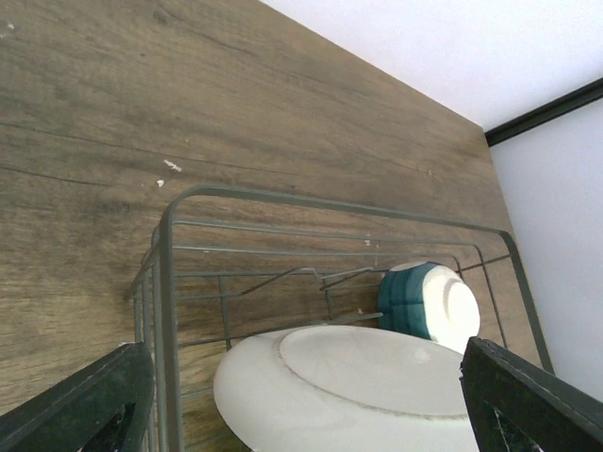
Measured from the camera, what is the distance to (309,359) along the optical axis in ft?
0.710

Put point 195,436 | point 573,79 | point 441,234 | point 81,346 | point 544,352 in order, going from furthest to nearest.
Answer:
1. point 573,79
2. point 441,234
3. point 544,352
4. point 195,436
5. point 81,346

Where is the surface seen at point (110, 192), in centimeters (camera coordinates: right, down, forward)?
(-13.5, -2.5, 25.4)

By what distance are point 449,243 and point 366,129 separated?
0.213 metres

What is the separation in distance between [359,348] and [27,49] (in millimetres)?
302

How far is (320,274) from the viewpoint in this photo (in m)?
0.363

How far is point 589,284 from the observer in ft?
2.337

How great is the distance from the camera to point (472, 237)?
2.047 feet

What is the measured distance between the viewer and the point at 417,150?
23.03 inches

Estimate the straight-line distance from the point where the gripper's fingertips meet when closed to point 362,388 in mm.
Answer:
113

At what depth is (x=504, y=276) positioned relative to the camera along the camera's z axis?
2.177ft

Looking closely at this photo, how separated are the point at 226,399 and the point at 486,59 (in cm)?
65.0

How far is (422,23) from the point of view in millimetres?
506

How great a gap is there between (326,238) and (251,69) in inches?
7.66

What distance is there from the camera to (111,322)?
0.231 meters

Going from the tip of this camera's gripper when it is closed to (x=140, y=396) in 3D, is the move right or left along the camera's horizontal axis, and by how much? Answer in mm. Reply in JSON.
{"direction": "left", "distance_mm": 40}

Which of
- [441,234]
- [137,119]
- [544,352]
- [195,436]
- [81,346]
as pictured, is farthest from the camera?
[441,234]

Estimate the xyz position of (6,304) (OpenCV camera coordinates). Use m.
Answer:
(-0.164, 0.041, 0.200)

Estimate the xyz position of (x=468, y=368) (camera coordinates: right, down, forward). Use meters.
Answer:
(0.041, 0.035, 0.091)

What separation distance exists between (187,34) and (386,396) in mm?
345

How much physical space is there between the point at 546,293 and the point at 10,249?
0.880 meters

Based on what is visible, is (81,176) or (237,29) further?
(237,29)

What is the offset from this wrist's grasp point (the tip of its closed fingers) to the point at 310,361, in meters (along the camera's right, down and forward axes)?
(0.002, 0.042, 0.120)

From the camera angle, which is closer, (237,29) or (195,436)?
(195,436)

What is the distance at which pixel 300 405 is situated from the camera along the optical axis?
167 mm

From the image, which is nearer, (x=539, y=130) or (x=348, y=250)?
(x=348, y=250)

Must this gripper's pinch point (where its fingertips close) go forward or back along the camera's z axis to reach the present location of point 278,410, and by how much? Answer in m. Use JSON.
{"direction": "forward", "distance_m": 0.070}
